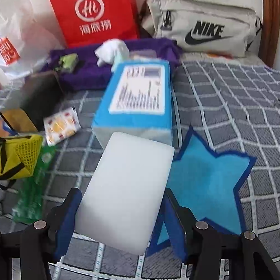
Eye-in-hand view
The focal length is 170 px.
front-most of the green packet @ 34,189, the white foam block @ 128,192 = white foam block
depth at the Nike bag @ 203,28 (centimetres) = 36.6
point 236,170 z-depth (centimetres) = 18.2
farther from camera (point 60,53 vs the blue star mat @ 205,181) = point 60,53
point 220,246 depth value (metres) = 0.057
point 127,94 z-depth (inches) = 8.3
